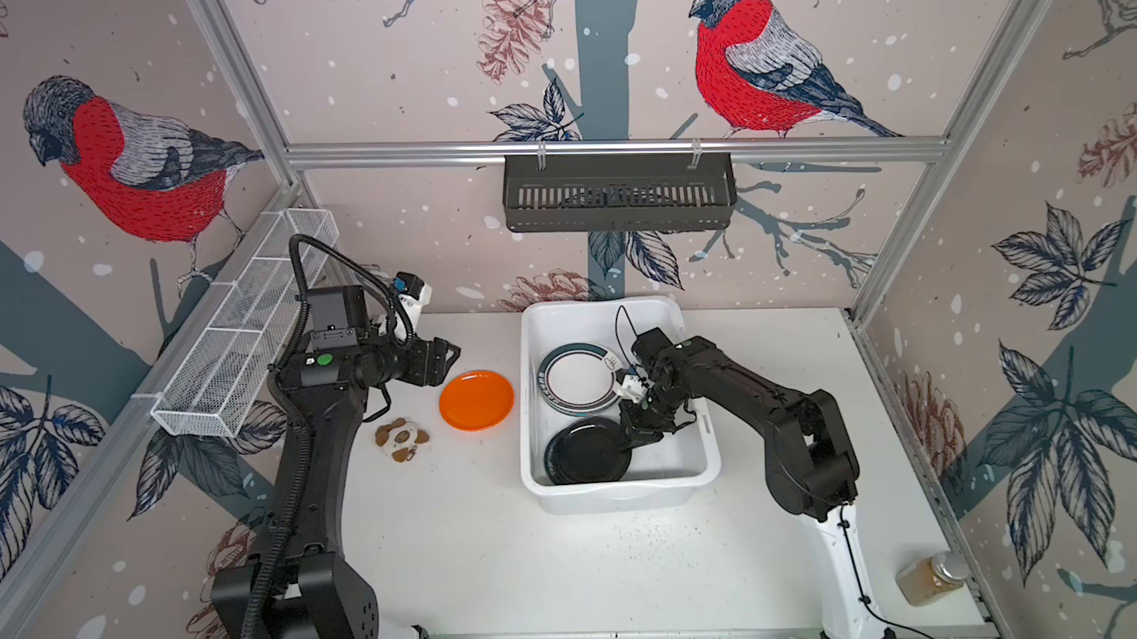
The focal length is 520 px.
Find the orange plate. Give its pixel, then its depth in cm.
(479, 402), 105.7 cm
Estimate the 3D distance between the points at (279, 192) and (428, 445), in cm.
54.2
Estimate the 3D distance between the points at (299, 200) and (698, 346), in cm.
78.1
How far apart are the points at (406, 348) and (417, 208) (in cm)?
50.9
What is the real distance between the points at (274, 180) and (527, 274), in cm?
51.6
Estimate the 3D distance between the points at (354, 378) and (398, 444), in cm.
46.2
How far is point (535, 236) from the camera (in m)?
1.124
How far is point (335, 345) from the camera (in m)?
0.601
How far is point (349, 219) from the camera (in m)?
1.079
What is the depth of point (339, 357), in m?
0.554
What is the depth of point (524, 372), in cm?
94.6
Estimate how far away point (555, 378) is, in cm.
108.5
